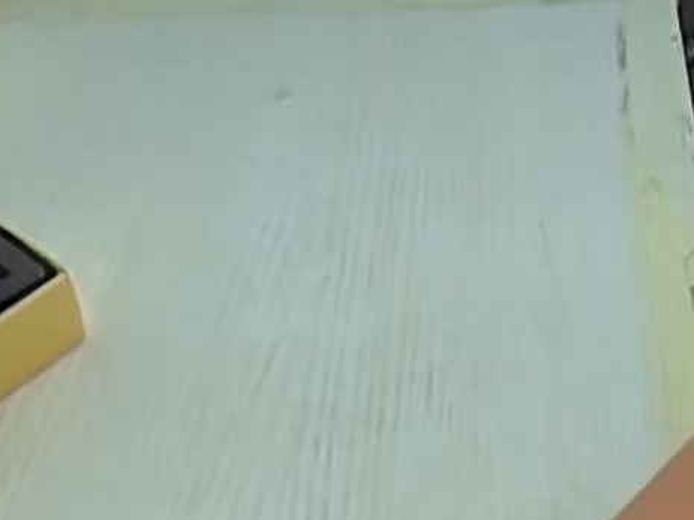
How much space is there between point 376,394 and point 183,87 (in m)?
0.194

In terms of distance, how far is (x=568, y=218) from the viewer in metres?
0.405

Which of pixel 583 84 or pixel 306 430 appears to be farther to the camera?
pixel 583 84

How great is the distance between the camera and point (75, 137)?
0.474m

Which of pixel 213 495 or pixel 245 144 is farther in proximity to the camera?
pixel 245 144

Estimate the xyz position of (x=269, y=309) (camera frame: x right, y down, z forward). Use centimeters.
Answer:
(-2.6, 1.7, 39.1)

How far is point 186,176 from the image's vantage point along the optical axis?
0.445 meters

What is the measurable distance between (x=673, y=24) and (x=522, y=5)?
0.065 metres

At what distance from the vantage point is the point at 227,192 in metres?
0.434

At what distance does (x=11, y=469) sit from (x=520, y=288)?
6.77 inches

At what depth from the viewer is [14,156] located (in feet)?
1.538

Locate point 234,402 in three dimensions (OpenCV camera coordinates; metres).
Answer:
(-0.036, 0.045, 0.364)

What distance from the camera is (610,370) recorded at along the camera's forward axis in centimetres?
35.4

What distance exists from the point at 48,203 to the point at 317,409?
5.97 inches

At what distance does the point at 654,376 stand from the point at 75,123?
261mm

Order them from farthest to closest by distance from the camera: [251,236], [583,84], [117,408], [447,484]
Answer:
[583,84]
[251,236]
[117,408]
[447,484]

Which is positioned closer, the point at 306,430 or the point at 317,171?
the point at 306,430

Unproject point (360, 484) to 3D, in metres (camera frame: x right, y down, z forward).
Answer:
(0.004, 0.065, 0.332)

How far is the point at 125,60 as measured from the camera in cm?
51.3

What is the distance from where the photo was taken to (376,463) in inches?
13.24

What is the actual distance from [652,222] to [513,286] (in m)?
0.057

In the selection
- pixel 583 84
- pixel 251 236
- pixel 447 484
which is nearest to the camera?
pixel 447 484

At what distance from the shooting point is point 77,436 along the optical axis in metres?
0.355
